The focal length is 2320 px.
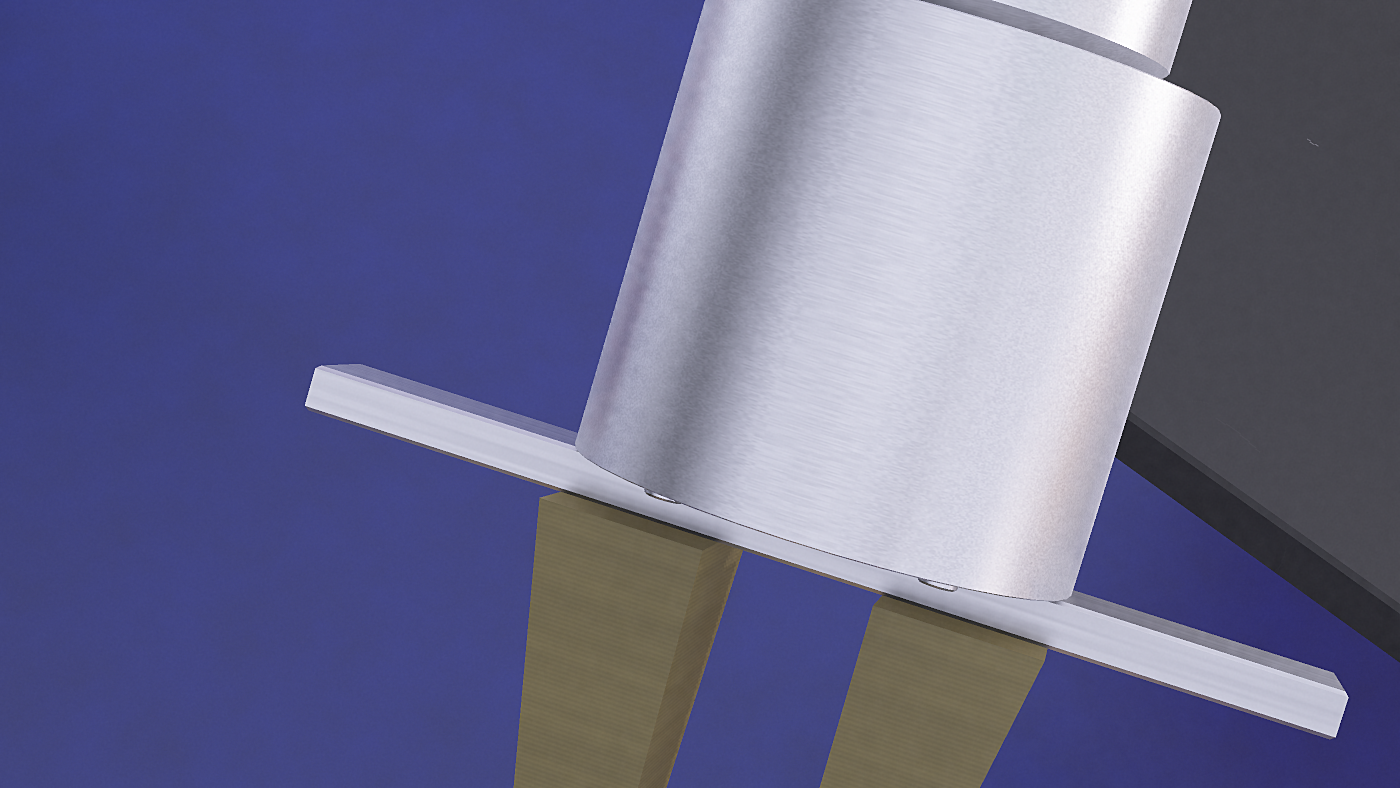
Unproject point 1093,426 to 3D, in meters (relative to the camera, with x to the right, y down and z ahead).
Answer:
(0.046, 0.004, 0.271)

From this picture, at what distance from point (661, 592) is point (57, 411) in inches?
63.40

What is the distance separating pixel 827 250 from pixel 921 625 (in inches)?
1.83

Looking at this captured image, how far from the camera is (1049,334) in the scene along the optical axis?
262 mm

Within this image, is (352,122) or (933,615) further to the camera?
(352,122)

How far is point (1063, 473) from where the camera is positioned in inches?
10.59

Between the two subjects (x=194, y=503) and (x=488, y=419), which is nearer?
(x=488, y=419)

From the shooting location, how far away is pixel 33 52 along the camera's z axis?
6.520ft

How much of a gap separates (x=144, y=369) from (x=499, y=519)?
31.1cm

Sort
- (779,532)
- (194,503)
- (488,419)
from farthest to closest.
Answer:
1. (194,503)
2. (488,419)
3. (779,532)

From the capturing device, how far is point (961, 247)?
10.12 inches

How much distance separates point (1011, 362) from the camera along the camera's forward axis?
26.0cm

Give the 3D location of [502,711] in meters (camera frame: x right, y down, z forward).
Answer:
(-0.145, 0.234, 1.707)

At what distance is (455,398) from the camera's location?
303 millimetres

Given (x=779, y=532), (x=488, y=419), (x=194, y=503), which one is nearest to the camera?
(x=779, y=532)

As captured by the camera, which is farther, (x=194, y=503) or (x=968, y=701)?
(x=194, y=503)

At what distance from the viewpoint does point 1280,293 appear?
2.821 ft

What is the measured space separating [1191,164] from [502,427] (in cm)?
9.0

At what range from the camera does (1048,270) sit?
0.26 metres

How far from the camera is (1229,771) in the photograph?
1722mm

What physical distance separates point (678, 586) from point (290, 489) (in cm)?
154.4

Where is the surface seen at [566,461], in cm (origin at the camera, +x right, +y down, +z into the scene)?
(-1.7, 0.8, 28.9)

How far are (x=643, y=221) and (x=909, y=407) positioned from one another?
0.148 feet
